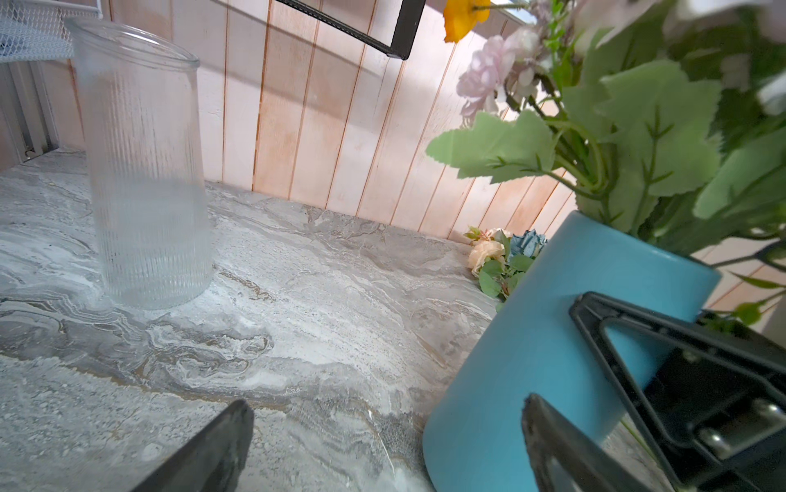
Splitting the photo into two halves along a vertical line through the gripper, is the blue vase found in the right or left part?
right
Suppose the picture were reflected as in a mirror. Where would the gripper sit relative to the blue vase, left or right?
right
